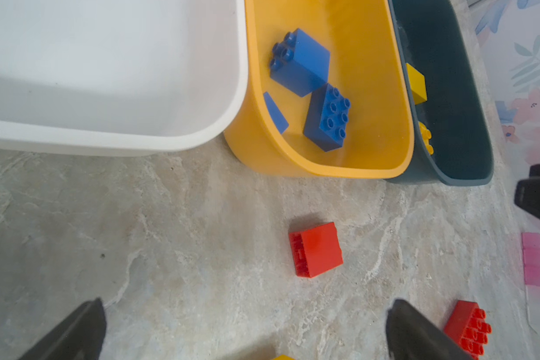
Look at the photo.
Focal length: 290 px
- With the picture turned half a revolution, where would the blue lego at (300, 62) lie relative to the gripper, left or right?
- left
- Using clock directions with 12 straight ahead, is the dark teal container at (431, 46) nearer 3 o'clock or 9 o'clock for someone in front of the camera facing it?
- 9 o'clock
